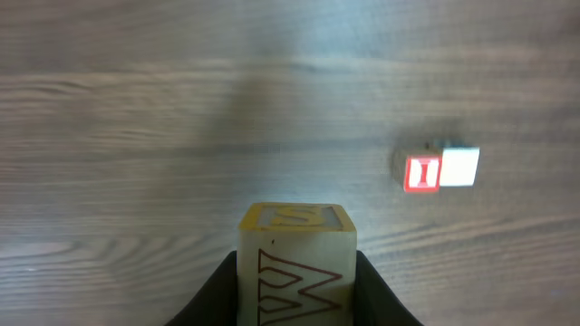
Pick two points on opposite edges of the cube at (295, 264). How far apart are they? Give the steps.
Real size ≈ 3.1 cm
Edge pixels: (237, 264), (354, 264)
Size in pixels = 354 - 237 = 117 px
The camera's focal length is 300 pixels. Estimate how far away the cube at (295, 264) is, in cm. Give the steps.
Depth = focal length · real size / size in pixels = 300 · 3.1 / 117 = 7.9 cm
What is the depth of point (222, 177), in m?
0.276
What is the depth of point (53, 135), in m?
0.262
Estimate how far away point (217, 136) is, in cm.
26.4
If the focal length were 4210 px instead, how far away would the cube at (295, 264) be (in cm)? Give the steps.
Depth = focal length · real size / size in pixels = 4210 · 3.1 / 117 = 111.5 cm
